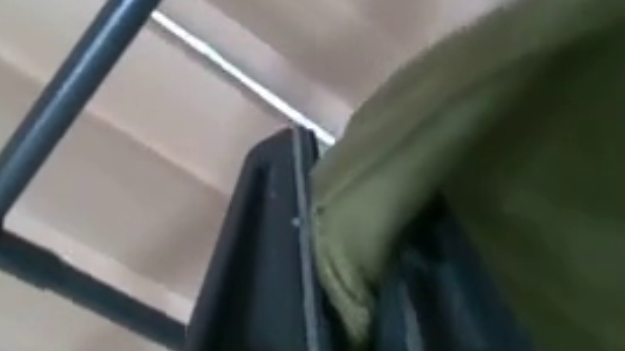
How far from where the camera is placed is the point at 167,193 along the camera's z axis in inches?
24.84

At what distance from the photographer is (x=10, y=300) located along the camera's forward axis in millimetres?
620

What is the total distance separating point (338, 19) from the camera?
61.0 cm

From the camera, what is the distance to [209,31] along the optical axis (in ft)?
1.92

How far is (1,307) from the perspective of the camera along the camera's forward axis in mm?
621

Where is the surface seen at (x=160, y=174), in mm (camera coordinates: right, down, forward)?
(-125, -2, 621)

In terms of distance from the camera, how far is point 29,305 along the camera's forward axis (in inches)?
24.69

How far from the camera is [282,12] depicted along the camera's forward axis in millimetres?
595

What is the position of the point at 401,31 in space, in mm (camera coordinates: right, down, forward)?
(72, -118, 630)

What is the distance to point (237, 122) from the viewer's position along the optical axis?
0.62 m

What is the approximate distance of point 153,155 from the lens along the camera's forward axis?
0.61 m
